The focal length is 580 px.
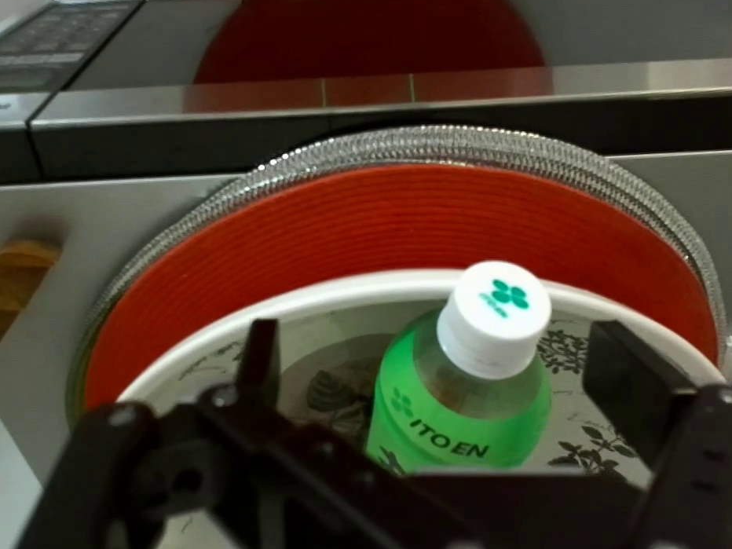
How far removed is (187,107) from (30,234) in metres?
0.103

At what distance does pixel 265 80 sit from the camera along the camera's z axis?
284 millimetres

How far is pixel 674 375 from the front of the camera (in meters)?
0.132

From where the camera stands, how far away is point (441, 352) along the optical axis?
196 mm

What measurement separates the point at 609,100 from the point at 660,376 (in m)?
0.168

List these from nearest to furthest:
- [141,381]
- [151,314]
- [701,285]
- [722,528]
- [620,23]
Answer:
[722,528], [141,381], [151,314], [701,285], [620,23]

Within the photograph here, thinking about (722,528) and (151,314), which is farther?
(151,314)

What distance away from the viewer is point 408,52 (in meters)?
0.314

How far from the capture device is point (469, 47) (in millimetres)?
319

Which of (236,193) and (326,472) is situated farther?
(236,193)

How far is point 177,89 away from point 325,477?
236 millimetres

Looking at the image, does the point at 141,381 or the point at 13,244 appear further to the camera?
the point at 13,244

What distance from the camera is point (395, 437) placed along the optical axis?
21.7cm

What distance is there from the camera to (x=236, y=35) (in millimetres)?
344

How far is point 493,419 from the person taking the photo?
7.73 inches

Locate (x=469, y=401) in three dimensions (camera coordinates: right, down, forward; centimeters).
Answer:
(3.4, 4.2, 19.4)

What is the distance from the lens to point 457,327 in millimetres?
178

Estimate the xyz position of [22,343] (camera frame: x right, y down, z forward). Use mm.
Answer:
(-195, 39, 315)

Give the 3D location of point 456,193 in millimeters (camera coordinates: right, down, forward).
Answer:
(40, -36, 258)

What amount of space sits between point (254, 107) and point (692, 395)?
7.85 inches

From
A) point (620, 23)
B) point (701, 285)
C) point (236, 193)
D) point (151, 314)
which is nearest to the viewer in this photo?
point (236, 193)

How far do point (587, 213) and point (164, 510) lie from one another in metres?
0.223

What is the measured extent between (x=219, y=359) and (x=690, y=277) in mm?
240
